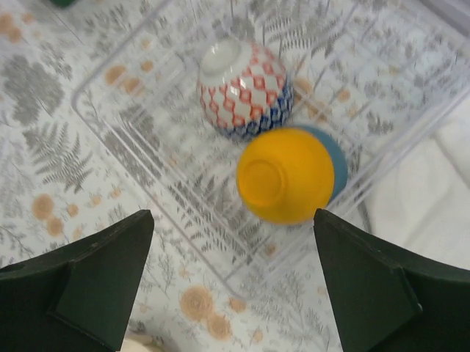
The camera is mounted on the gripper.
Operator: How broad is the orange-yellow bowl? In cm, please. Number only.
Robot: 10.0
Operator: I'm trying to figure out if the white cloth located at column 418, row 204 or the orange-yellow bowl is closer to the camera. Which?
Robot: orange-yellow bowl
